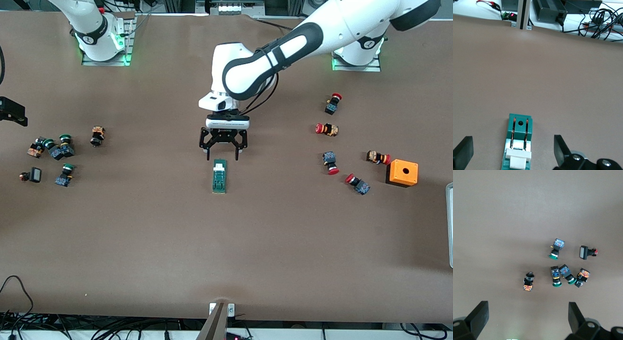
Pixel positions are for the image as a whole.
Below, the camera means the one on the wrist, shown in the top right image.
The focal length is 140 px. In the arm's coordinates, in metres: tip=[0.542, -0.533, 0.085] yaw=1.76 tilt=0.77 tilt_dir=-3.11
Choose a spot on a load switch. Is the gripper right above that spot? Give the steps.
Load switch: pixel (518, 143)
Spot straight below the gripper: (511, 149)
Gap right in the image ≈ 0.011 m
Gap up in the image ≈ 0.011 m
Image right, in the arm's axes = (cos(yaw), sin(yaw)) = (cos(1.76), sin(1.76)) = (-0.188, 0.982)
Image up, in the arm's axes = (-sin(yaw), cos(yaw)) = (-0.982, -0.188)
Move = gap right × image right + gap up × image up = 0.011 × (-0.188, 0.982) + 0.011 × (-0.982, -0.188) = (-0.013, 0.009) m
Target = tip + move = (0.542, -0.533) + (-0.013, 0.009) = (0.529, -0.524) m
Distance to move = √((-0.013)² + 0.009²) = 0.016 m
Lined up (within 0.02 m)? 0.016 < 0.02, so yes
